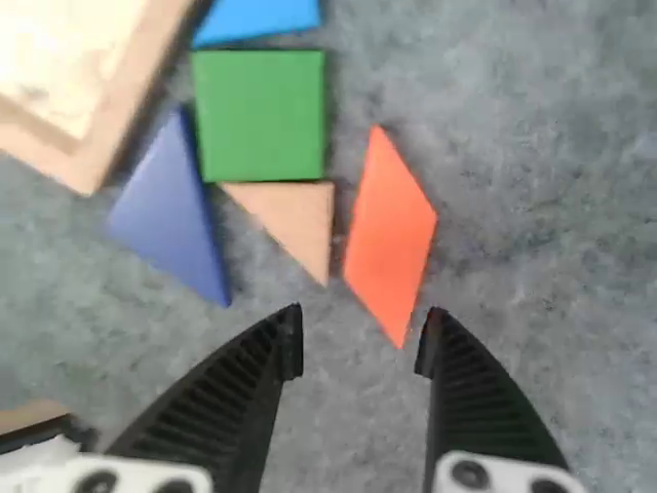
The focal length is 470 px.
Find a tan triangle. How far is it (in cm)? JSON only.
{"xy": [293, 221], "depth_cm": 14.6}
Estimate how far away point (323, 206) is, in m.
0.145
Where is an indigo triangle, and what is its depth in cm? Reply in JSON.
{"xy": [169, 221], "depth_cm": 14.4}
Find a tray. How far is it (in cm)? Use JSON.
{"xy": [63, 113], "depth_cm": 13.7}
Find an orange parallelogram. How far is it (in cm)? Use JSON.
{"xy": [387, 248], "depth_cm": 14.6}
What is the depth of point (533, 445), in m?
0.081
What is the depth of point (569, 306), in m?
0.168
